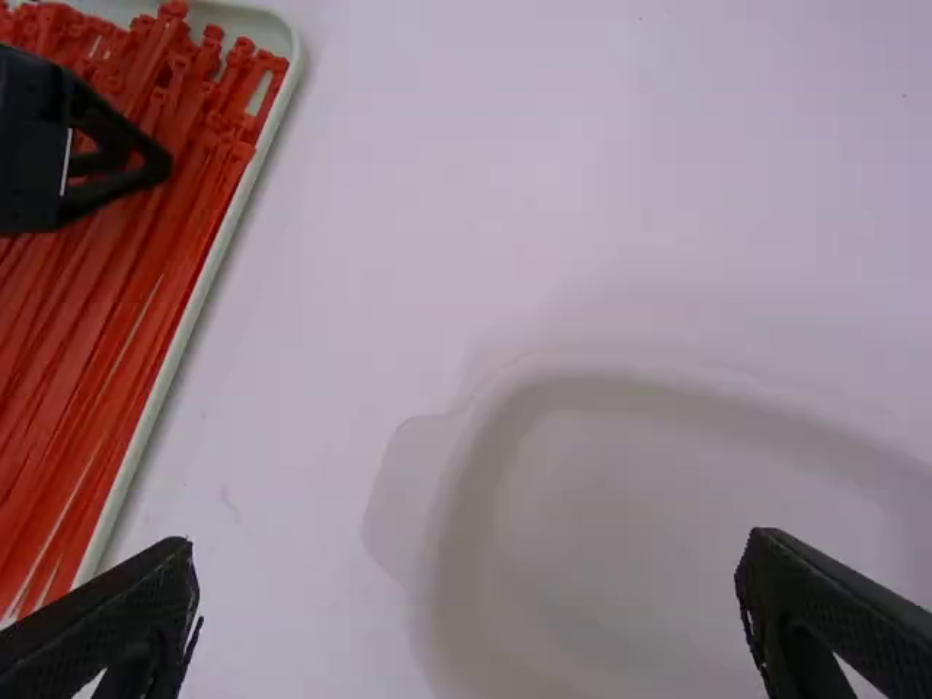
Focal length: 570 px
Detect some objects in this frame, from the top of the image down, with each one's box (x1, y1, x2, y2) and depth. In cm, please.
- red zip tie: [125, 0, 188, 115], 31.4 cm
- red zip tie: [213, 36, 255, 109], 31.0 cm
- red zip tie: [223, 50, 272, 119], 30.7 cm
- red zip tie: [165, 52, 192, 124], 31.1 cm
- red zip tie: [249, 57, 290, 144], 30.9 cm
- white plastic tray: [364, 351, 932, 699], 23.7 cm

